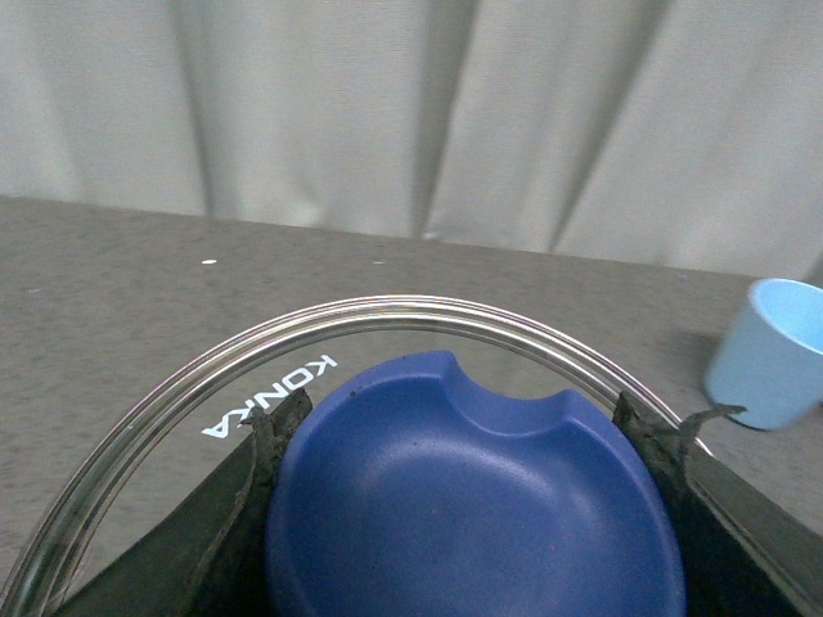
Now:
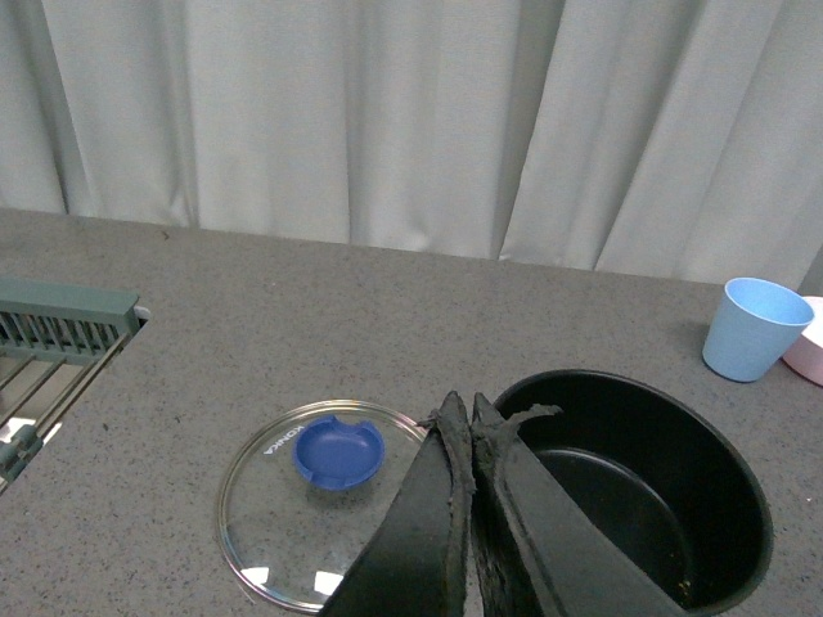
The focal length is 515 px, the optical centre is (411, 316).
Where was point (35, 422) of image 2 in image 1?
out of view
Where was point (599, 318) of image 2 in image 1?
[562, 328]
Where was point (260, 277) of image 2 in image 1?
[50, 272]
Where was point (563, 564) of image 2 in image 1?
on the gripper
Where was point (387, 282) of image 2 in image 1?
[255, 277]
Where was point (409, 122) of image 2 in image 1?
[276, 28]
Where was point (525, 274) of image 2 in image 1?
[458, 261]
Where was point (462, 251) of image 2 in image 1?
[370, 227]
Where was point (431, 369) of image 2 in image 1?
hidden
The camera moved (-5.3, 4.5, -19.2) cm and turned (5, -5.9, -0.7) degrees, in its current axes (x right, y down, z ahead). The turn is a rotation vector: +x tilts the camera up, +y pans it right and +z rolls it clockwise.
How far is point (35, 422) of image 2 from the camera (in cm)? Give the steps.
In image 1: out of view, so can't triangulate
Depth by eye ≈ 46.9 cm
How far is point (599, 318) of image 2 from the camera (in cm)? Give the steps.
In image 1: (562, 328)
Lens distortion: small
Corrected for the turn = (562, 328) rotated by (-5, 5.9, 0.7) degrees = (622, 377)
Parallax in y = 377 - 318 = 59 px
Pixels from centre = 377 - 316 = 61 px
Depth = (focal length × move down - pixels from centre × move ahead) / parallax = (515 × 4.5 - 61 × (-19.2)) / 59 = (2317.5 - (-1171.2)) / 59 = 3488.7 / 59 = 59.1 cm
